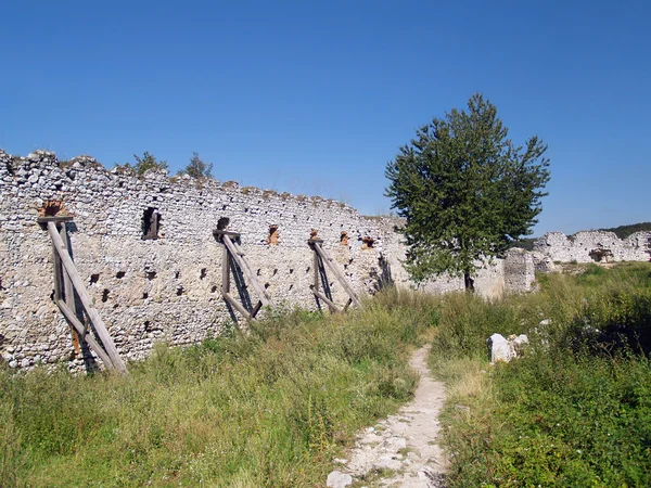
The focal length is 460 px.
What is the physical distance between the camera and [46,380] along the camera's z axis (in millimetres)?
6621

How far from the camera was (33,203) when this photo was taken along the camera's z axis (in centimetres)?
763

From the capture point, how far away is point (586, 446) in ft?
13.1

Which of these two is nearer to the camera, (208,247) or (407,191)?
(208,247)

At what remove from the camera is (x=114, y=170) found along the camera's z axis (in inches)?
349

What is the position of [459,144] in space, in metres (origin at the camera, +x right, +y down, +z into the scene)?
(3.84, -2.85, 13.07)

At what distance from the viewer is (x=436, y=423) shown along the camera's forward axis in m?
5.54

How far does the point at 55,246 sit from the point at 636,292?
10305 millimetres

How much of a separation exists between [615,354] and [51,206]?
8.99 m

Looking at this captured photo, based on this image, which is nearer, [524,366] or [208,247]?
[524,366]

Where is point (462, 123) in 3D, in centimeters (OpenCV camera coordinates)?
(417, -368, 1385)

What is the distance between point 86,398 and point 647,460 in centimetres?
610

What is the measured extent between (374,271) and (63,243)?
9.56 m

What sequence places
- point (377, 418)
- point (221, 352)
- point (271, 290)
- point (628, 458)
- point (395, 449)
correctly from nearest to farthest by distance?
point (628, 458)
point (395, 449)
point (377, 418)
point (221, 352)
point (271, 290)

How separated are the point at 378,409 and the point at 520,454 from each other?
2.09 m

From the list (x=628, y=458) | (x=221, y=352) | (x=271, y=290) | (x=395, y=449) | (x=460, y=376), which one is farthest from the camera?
(x=271, y=290)

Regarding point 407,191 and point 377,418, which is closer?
point 377,418

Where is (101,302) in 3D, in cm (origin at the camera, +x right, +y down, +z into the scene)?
(-418, 108, 849)

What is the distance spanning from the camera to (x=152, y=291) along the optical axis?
935cm

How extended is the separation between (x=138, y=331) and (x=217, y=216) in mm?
3162

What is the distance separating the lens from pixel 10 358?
7.17m

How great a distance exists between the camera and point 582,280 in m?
20.1

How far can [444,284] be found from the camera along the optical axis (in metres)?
17.4
